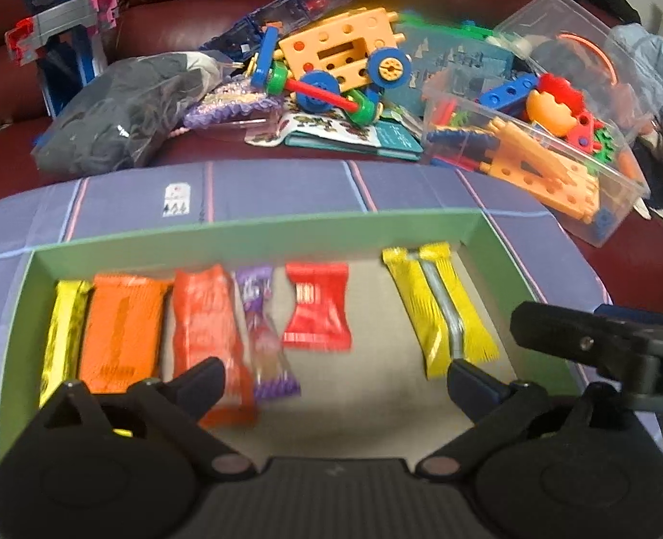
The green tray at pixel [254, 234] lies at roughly 26.1 cm from the camera.
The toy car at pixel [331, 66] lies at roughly 51.7 cm from the camera.
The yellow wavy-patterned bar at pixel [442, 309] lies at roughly 26.6 cm from the camera.
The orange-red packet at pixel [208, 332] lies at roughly 23.6 cm from the camera.
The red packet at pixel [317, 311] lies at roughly 25.6 cm from the camera.
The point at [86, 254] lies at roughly 22.6 cm from the camera.
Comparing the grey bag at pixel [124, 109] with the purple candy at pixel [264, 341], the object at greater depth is the grey bag.
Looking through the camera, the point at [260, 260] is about 28.0 cm away.
